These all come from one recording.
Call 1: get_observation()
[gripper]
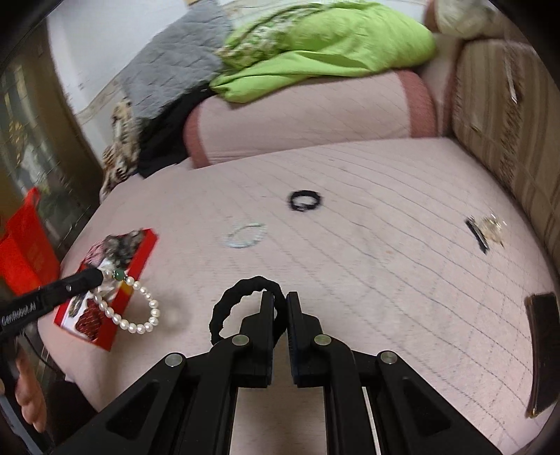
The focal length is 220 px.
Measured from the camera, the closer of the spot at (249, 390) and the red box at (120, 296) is the spot at (249, 390).
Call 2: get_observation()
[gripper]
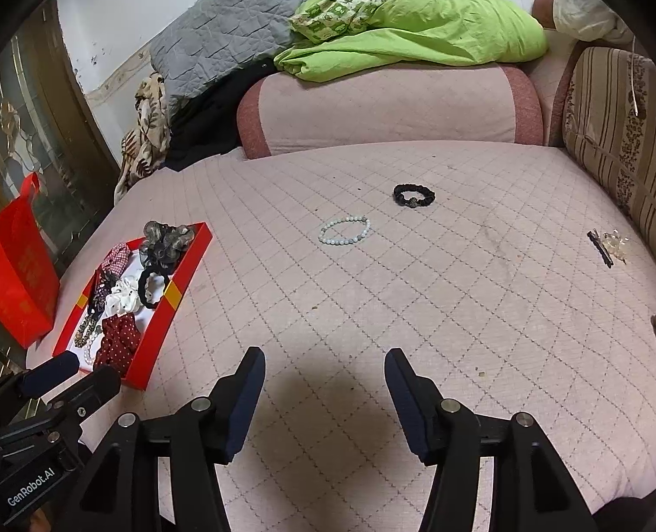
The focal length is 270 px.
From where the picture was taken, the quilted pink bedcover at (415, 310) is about 23.3 centimetres away.
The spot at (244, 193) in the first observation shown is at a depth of 43.3 centimetres.
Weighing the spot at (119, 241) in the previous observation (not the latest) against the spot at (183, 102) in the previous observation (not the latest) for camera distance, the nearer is the spot at (119, 241) in the previous observation (not the latest).
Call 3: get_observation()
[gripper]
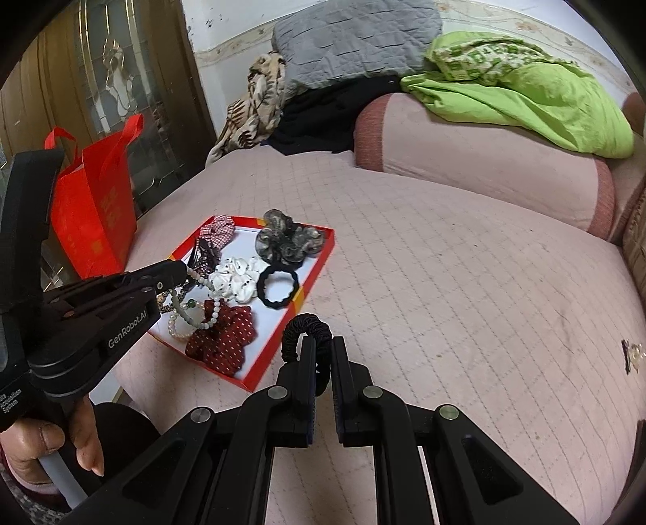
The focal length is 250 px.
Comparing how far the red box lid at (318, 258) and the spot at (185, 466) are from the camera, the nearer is the spot at (185, 466).
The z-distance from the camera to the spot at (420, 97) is 47.7 centimetres.
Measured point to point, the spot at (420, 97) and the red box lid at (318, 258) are 53.3 centimetres apart.
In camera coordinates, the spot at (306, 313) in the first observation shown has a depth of 22.9 centimetres.
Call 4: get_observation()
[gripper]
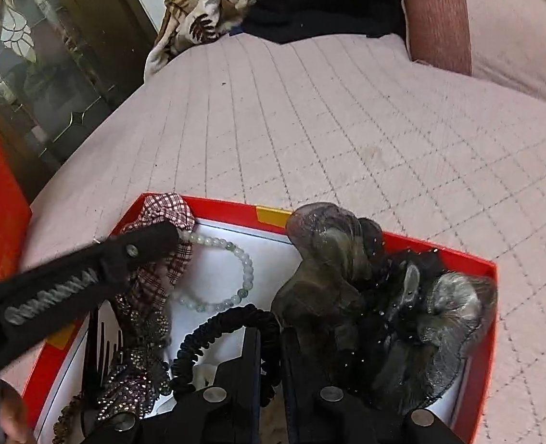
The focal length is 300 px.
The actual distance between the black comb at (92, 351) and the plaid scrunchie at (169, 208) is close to 11.5 centimetres.
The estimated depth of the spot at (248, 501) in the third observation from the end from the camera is 13.5 centimetres.
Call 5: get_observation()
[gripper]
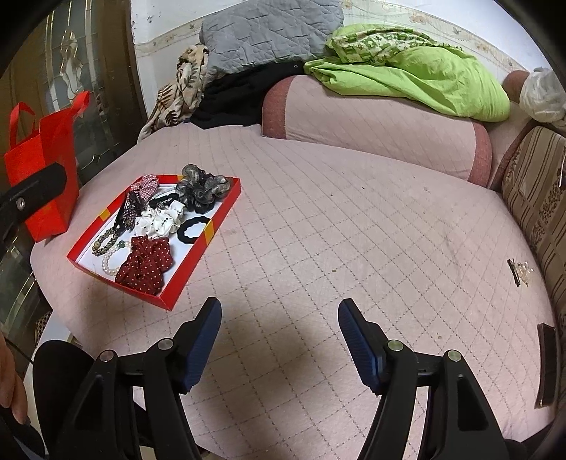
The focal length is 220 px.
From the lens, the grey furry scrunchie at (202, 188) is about 33.7 centimetres away.
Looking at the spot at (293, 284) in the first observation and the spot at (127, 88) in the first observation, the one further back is the spot at (127, 88) in the first observation.
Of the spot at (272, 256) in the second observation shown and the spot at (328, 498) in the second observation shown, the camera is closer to the spot at (328, 498) in the second observation shown.
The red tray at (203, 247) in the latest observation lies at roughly 29.1 centimetres from the camera.
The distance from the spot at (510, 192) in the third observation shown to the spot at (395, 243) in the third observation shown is 38.2 centimetres.
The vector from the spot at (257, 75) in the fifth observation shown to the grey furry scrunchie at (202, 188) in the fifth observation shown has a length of 56.8 centimetres.
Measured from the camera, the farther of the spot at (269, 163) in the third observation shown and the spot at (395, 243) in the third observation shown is the spot at (269, 163) in the third observation shown.
